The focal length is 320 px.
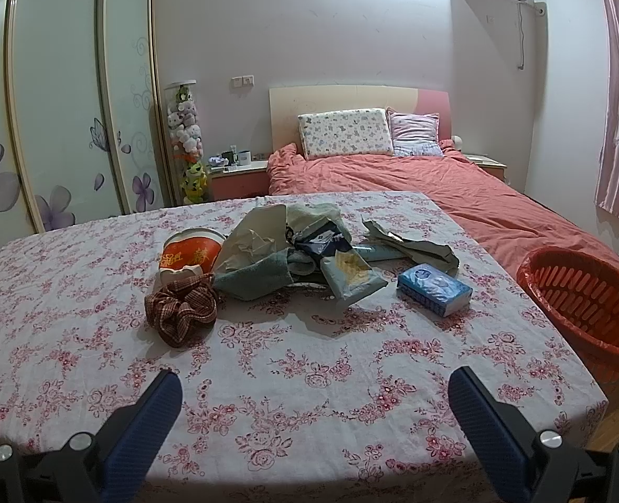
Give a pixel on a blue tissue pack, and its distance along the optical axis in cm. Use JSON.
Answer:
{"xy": [434, 290], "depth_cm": 32.9}

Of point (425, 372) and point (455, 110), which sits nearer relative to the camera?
point (425, 372)

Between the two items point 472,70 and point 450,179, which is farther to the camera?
point 472,70

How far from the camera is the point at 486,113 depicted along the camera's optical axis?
252.9 cm

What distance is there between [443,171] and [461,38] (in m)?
1.516

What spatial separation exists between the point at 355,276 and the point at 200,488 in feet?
0.822

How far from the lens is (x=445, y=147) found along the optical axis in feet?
8.001

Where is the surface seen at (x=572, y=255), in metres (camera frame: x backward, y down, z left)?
(-0.447, -0.008, -0.480)

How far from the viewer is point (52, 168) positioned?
1.011 metres

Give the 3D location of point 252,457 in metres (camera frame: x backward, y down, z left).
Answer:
(-0.190, 0.142, 0.041)

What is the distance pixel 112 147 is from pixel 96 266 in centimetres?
144.1

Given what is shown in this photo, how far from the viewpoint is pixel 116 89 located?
1489 millimetres

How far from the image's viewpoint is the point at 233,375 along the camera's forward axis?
26.1cm

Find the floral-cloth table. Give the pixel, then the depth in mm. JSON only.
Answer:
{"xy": [266, 378], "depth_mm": 257}

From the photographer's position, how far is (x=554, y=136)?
2348 millimetres

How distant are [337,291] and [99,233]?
57.7 centimetres

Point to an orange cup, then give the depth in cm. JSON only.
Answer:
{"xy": [190, 256], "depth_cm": 39.6}

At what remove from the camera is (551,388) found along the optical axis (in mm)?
213

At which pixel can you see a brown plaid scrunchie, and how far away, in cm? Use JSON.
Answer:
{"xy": [182, 310], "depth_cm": 29.7}

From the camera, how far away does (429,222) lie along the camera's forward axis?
543 mm
